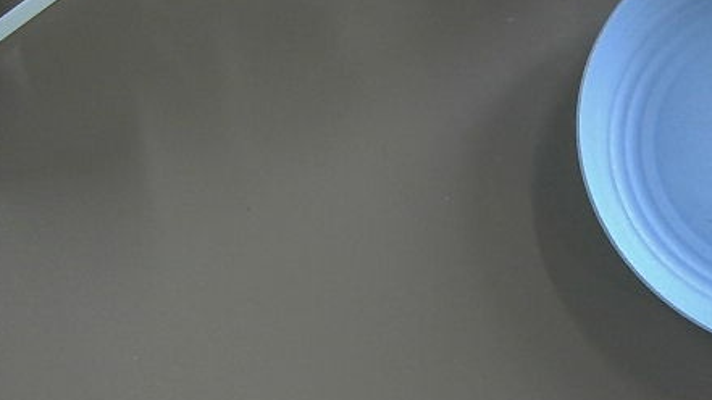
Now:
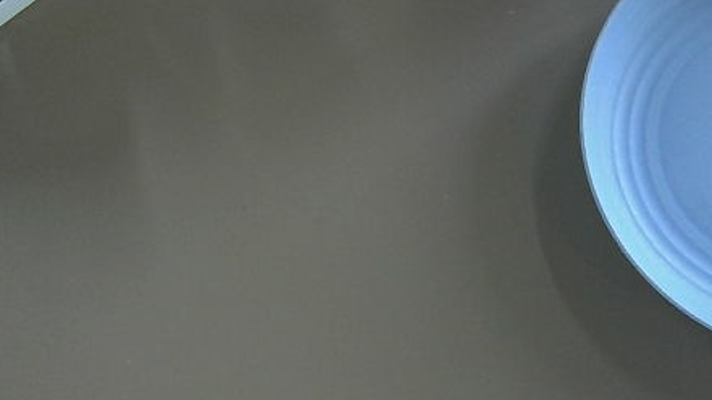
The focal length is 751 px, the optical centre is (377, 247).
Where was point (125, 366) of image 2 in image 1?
[130, 364]
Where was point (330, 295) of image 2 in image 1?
[331, 295]
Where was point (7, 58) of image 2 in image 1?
[18, 64]
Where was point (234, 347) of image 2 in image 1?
[238, 346]
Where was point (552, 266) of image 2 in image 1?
[550, 267]
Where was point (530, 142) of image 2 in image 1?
[528, 146]
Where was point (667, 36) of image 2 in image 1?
[663, 42]
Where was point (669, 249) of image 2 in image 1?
[664, 250]
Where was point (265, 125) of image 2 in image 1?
[269, 128]
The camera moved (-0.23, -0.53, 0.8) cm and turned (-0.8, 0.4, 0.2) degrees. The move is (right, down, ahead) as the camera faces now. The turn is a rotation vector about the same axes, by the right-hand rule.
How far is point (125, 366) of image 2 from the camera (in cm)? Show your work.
In image 1: (130, 364)
Lens distortion: small
Corrected for the turn = (130, 364) rotated by (0.8, -0.4, -0.2) degrees = (125, 354)
Disparity in y = 354 - 366 = -12 px
Pixels from centre = 354 - 247 = 107 px
Depth = (focal length × move down - pixels from centre × move ahead) / disparity = (751 × (-0.53) - 107 × 0.8) / (-12) = (-398.03 - 85.6) / (-12) = -483.63 / (-12) = 40.3 cm
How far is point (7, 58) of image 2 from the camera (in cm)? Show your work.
In image 1: (18, 64)
Lens distortion: small
Corrected for the turn = (18, 64) rotated by (0.8, -0.4, -0.2) degrees = (10, 53)
Disparity in y = 53 - 58 = -5 px, too small to triangulate
Depth ≈ 42.7 cm
